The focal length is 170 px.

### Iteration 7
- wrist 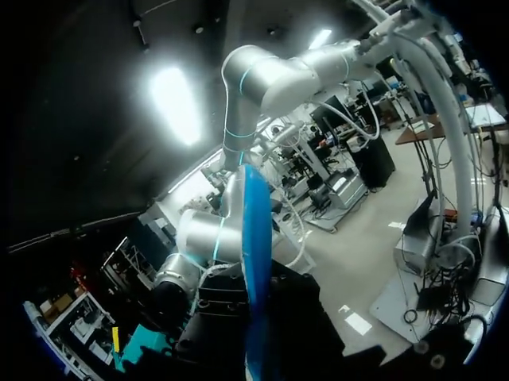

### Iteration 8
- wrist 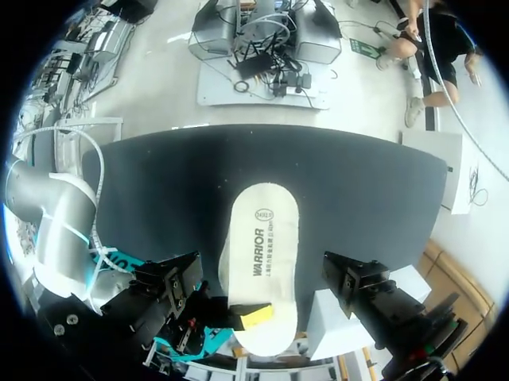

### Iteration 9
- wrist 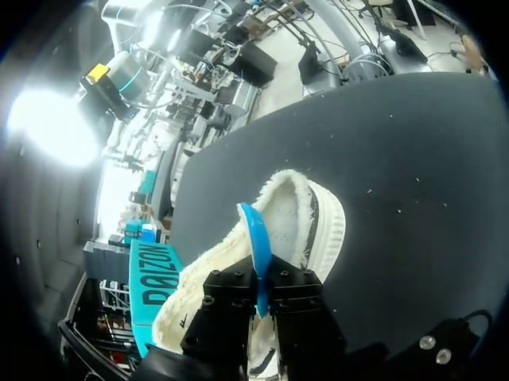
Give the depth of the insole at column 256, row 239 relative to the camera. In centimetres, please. 10 centimetres
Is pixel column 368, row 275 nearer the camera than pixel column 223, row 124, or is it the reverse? Pixel column 368, row 275
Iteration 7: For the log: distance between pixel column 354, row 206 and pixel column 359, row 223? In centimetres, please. 32 centimetres
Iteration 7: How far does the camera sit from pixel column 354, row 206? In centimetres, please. 173 centimetres
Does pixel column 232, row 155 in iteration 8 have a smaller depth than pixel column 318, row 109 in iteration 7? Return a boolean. True
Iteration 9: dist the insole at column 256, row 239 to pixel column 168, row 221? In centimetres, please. 124 centimetres
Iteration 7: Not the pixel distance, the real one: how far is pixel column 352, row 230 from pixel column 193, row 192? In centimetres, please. 434 centimetres
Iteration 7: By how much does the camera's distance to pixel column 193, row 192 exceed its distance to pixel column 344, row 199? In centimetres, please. 297 centimetres
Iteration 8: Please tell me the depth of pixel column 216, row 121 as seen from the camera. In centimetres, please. 91 centimetres
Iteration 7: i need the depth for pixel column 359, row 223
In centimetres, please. 147 centimetres
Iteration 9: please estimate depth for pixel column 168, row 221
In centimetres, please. 111 centimetres
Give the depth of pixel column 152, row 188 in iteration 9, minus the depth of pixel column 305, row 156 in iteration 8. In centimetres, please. 190 centimetres
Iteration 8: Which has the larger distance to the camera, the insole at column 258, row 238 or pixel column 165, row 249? Pixel column 165, row 249
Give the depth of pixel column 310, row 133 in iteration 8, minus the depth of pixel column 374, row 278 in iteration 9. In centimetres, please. 18 centimetres
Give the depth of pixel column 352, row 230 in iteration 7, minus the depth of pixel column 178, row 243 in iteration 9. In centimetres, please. 100 centimetres
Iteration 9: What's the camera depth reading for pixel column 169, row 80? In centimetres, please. 124 centimetres
